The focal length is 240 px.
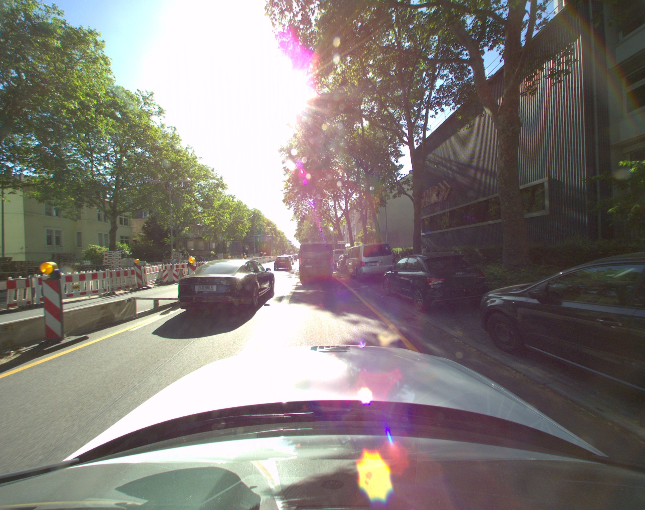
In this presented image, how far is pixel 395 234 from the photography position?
151 feet

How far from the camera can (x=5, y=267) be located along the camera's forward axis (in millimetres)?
16997

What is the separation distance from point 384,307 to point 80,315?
271 inches

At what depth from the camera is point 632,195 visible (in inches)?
302

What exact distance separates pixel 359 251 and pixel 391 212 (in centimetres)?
3649

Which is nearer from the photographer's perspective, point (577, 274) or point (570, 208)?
point (577, 274)

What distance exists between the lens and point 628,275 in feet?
7.64

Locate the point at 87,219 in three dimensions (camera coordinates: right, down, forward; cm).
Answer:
(-3187, -447, 3208)

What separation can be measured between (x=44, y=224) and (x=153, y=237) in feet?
44.9

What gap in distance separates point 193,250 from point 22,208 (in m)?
35.8

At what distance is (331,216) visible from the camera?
143 ft

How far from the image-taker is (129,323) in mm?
5665

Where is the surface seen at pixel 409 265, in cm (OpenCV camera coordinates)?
(231, 32, 674)

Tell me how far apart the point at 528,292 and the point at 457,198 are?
19614mm

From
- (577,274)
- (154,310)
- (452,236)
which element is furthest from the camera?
(452,236)

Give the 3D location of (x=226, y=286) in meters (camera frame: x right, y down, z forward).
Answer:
(-2.45, 0.79, 5.86)

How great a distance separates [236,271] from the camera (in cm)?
648

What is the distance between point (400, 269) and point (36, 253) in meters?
40.1

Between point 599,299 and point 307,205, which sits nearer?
point 599,299

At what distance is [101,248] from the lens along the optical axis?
30.9 m

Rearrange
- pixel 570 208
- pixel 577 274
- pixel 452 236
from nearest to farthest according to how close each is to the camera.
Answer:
pixel 577 274
pixel 570 208
pixel 452 236

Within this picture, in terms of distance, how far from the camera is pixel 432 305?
21.6 feet

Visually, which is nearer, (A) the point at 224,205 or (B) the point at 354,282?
(B) the point at 354,282
